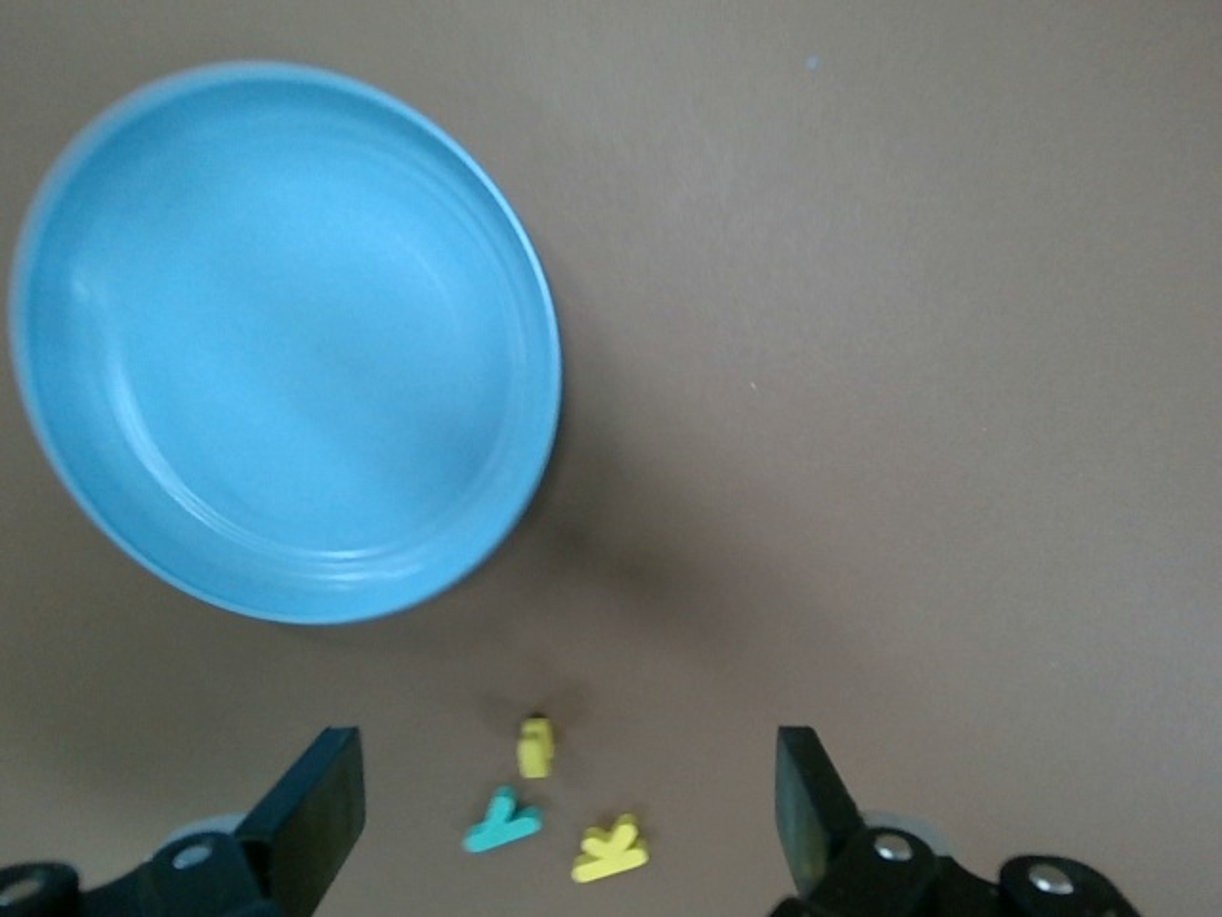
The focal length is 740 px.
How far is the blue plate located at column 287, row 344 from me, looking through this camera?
28.5 cm

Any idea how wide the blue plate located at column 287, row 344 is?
19.9 cm

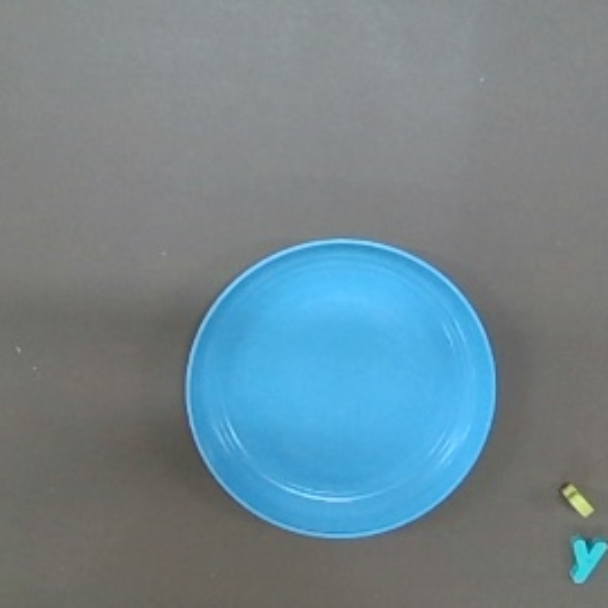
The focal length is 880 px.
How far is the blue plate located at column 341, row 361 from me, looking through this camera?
57.4 cm

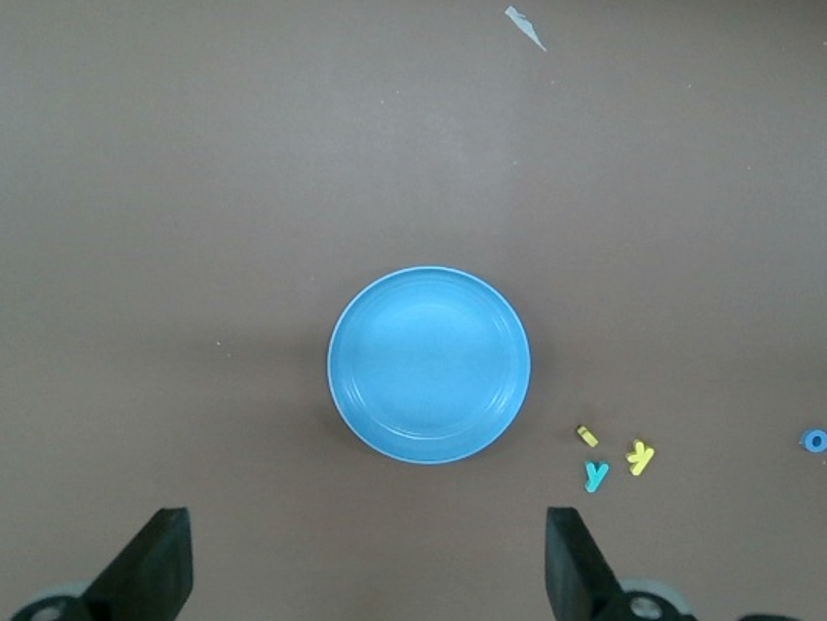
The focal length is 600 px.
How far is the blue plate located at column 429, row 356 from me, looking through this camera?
60.6 cm

